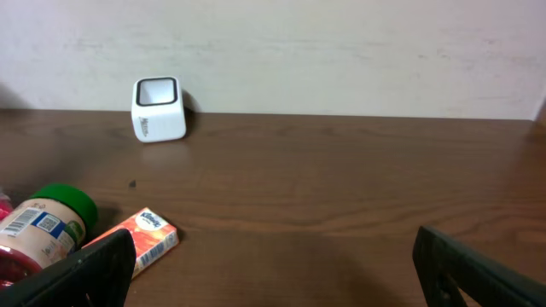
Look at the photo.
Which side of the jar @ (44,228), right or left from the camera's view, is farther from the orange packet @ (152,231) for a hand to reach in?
left
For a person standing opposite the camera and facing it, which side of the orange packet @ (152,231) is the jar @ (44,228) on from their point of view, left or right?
right
